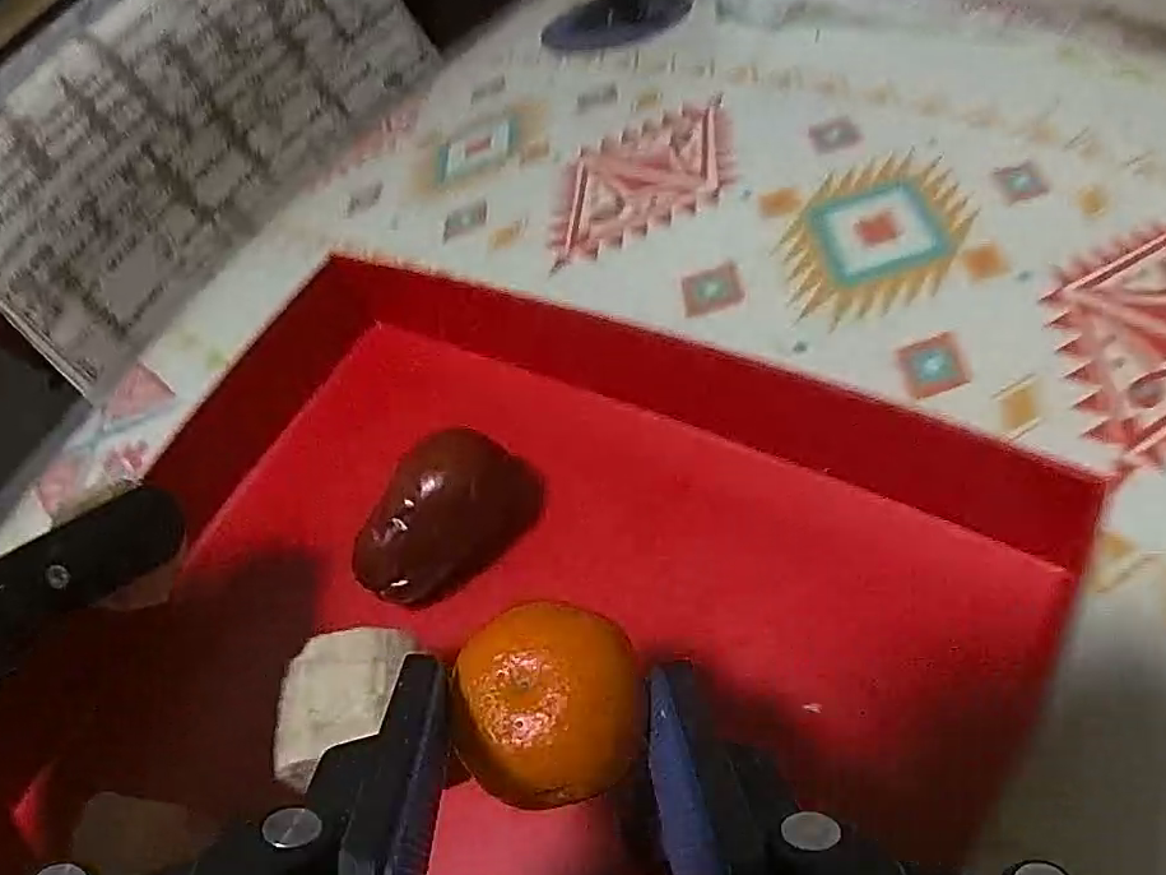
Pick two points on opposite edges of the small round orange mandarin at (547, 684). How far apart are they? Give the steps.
True span ≈ 3.4 cm
Edges: (547, 601), (547, 810)
Span in the image = 810 − 601 = 209 px
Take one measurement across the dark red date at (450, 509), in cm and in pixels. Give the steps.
True span ≈ 4.8 cm
Edges: (373, 593), (507, 448)
Span in the image = √((507 − 373)² + (593 − 448)²) = 197 px
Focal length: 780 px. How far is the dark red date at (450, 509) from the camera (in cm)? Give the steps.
Distance = focal length × true span / span in the image = 780 × 4.8 / 197 = 19.0 cm
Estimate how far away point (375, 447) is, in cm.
23.5
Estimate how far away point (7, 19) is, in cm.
79.3
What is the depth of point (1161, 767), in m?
0.11
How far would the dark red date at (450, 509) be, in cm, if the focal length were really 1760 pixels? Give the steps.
Distance = focal length × true span / span in the image = 1760 × 4.8 / 197 = 42.9 cm
